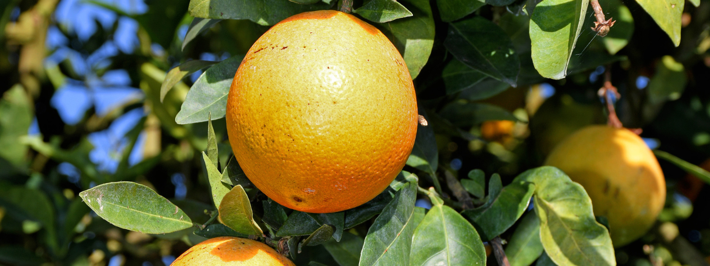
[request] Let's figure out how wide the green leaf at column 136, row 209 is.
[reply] roughly 2.0 centimeters
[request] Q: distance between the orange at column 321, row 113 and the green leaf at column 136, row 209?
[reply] roughly 9.9 centimeters
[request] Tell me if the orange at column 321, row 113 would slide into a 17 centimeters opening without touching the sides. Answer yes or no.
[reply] yes
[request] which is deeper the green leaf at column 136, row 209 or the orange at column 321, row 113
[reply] the green leaf
